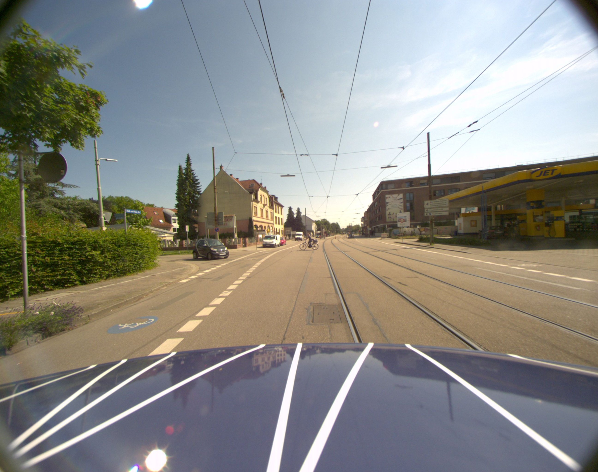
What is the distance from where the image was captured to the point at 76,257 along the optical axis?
7.13 metres

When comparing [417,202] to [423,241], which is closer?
[423,241]

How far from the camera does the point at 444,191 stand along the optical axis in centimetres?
6099

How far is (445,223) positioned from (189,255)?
66.6 metres

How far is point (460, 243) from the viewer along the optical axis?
64.1 feet

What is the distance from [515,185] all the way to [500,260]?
31.8ft

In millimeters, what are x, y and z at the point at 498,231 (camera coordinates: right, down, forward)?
(21061, -753, 22248)

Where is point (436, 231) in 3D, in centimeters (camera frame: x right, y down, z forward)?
(2641, -123, 4063)

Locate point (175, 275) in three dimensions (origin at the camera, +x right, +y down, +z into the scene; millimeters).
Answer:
(-5867, 1723, 9861)

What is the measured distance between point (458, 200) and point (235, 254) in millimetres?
25397

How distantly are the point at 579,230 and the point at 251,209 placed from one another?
49.2 meters

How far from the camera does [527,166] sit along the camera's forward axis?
54.8 metres

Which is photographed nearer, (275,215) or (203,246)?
(203,246)

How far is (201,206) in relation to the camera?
4494 cm

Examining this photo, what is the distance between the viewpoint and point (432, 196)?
202 feet

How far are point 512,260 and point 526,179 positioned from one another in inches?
370

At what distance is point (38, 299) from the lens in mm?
6157

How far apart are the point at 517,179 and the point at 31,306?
26.5 meters

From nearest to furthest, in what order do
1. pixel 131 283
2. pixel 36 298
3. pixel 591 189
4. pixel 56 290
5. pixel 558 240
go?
pixel 36 298
pixel 56 290
pixel 131 283
pixel 558 240
pixel 591 189

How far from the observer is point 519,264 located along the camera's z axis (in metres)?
9.46

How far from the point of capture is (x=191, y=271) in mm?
10740

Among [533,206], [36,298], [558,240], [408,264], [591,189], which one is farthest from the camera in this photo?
[591,189]

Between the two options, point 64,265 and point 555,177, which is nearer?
point 64,265
